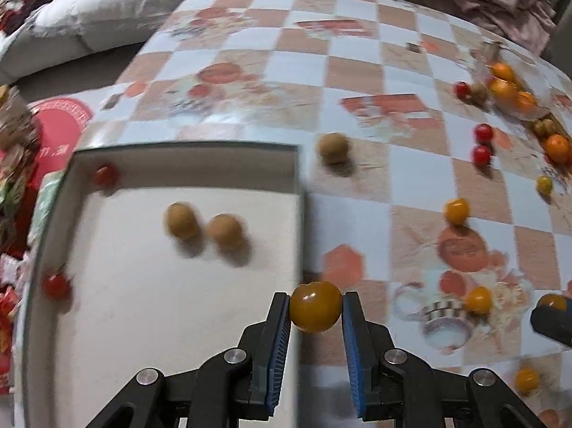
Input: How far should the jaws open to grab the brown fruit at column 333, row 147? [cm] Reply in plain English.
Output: Roughly 2.6cm.
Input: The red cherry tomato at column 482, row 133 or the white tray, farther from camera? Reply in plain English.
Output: Probably the red cherry tomato.
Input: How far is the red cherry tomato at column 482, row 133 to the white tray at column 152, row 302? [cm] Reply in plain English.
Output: They're about 33.9cm apart.
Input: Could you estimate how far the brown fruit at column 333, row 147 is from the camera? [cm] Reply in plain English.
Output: Approximately 22.6cm.
